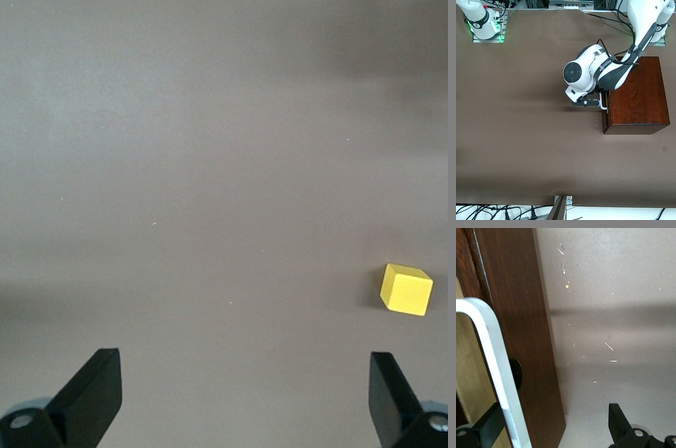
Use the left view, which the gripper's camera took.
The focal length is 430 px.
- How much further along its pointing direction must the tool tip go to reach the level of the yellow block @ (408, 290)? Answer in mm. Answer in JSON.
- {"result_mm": 362}
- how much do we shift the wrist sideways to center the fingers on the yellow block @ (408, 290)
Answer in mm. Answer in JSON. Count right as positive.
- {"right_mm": 179}
